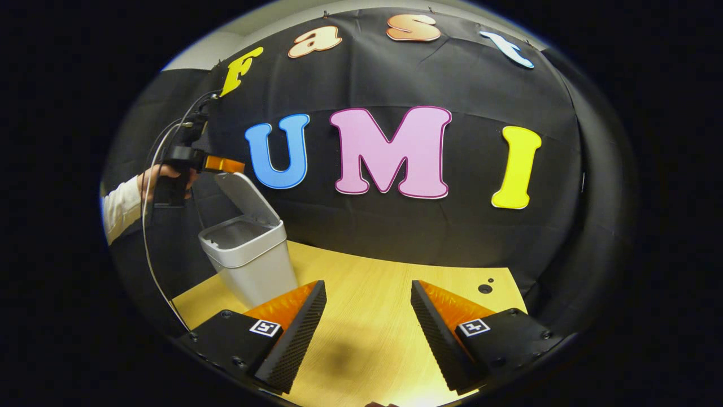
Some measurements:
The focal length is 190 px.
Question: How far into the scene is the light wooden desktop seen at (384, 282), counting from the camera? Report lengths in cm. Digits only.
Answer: 60.7

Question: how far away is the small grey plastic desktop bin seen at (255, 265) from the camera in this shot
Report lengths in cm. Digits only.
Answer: 36.5

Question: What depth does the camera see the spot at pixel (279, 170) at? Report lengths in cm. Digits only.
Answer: 65.3

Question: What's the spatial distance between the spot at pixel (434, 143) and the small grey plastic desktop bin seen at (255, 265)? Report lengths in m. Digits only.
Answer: 0.615

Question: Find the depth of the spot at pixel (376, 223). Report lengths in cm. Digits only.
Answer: 65.8

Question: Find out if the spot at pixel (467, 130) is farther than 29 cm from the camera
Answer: yes

